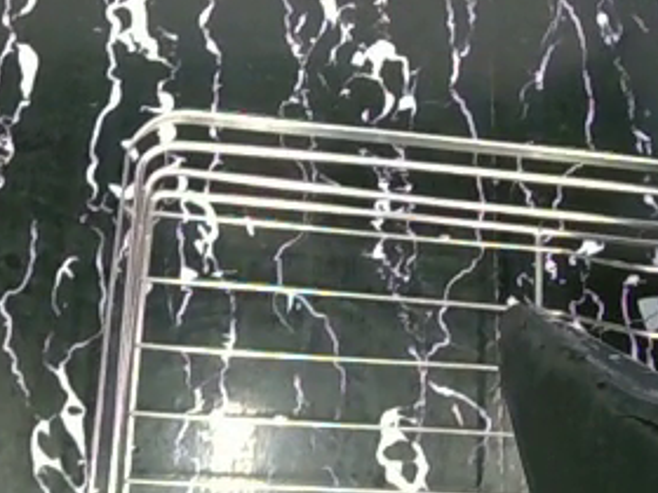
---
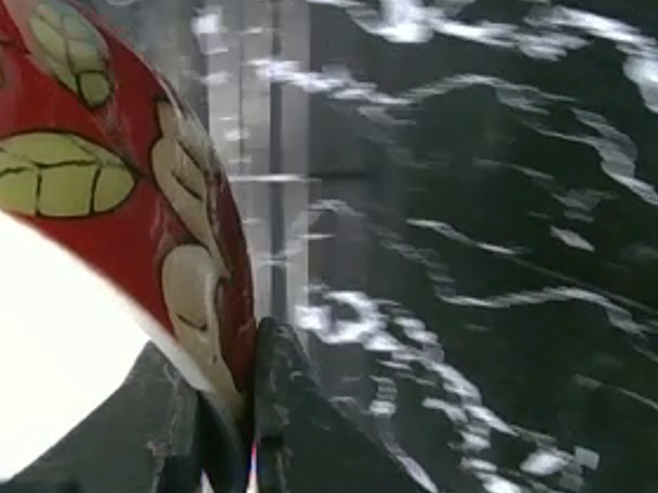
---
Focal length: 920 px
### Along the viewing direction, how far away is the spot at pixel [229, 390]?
11.2 cm.

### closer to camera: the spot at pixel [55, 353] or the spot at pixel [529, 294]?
The spot at pixel [55, 353].

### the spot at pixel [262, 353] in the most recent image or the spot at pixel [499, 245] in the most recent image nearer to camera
The spot at pixel [262, 353] in the most recent image.

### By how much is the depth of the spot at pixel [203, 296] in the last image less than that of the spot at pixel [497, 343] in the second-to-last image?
37.0 cm.

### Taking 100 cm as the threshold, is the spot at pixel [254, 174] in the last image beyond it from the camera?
No.

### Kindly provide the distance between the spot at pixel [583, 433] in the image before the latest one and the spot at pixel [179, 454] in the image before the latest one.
33.2 cm.

